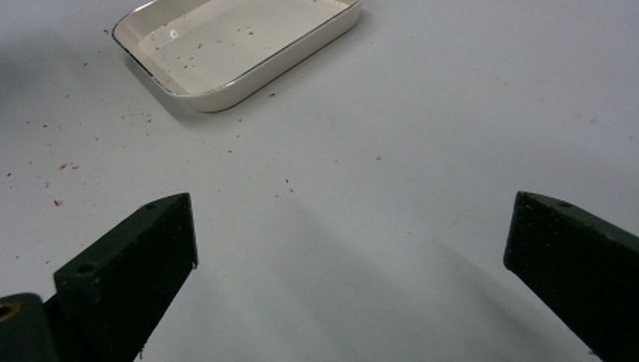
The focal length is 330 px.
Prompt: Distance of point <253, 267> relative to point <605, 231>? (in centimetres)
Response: Best guess: 11.0 cm.

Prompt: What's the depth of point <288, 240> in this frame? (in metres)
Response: It's roughly 0.136 m from the lens.

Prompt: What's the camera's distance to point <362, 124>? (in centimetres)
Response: I'd say 16.8 cm.

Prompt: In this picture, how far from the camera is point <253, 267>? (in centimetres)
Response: The depth is 13.2 cm.

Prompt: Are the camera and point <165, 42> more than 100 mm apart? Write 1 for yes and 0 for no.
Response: 1

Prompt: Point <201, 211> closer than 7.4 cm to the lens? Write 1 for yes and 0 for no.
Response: 0

